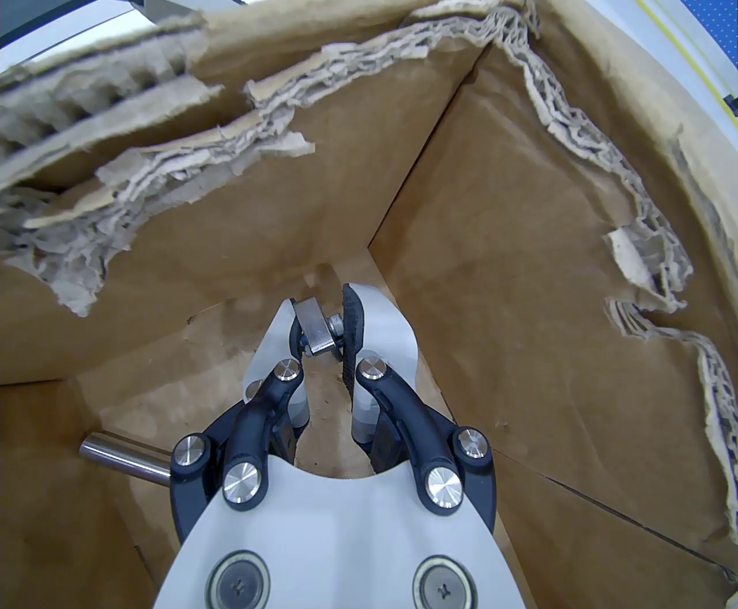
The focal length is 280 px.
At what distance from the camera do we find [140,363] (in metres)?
0.18

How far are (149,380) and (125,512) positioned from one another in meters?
0.08

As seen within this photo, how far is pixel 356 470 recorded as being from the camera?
0.600ft

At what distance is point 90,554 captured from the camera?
0.14 meters

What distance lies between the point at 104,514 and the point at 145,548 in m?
0.03

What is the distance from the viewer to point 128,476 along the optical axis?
173 millimetres

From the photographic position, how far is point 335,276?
0.672 feet

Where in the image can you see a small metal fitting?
(315, 330)

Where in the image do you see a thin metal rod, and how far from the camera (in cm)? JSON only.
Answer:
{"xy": [123, 458], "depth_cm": 16.7}

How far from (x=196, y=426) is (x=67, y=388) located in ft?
0.28

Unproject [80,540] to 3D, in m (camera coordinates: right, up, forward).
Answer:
(-0.144, -0.129, 0.143)

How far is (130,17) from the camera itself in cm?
21.6

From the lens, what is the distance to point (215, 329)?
18.8 cm

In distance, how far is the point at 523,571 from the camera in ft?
0.58

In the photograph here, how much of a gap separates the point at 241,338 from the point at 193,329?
1.26 inches

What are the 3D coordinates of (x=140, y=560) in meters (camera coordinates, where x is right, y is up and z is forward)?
(-0.126, -0.159, 0.166)
